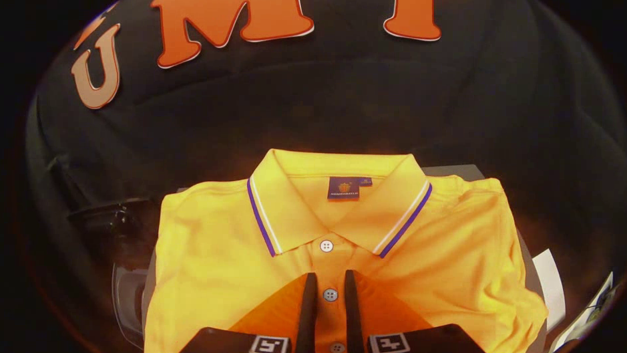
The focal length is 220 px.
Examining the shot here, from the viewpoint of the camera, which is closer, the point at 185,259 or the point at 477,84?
the point at 185,259

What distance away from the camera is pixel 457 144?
0.65 m

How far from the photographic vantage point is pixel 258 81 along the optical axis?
0.46 m

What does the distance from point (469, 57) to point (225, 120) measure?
0.73m

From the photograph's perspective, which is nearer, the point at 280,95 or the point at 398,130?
the point at 280,95

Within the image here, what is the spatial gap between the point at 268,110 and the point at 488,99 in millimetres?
718

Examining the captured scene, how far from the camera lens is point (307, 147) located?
0.63 m

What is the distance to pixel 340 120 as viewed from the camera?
0.57 meters

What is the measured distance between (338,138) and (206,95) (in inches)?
15.50

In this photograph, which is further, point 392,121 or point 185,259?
point 392,121

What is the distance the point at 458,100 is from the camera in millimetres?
523

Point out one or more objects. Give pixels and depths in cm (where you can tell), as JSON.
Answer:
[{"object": "folded bright yellow polo shirt", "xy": [218, 266], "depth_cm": 15.1}, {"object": "dark bench", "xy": [461, 171]}, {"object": "small dark blue neck label", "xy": [348, 186]}]

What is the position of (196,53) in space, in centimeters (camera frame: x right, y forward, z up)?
(-28.4, 36.5, 33.9)

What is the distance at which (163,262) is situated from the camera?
15.4cm

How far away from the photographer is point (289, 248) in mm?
156

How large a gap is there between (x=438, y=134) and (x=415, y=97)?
0.19m

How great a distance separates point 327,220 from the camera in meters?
0.18

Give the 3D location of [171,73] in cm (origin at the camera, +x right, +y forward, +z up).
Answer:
(-36.4, 38.6, 30.2)
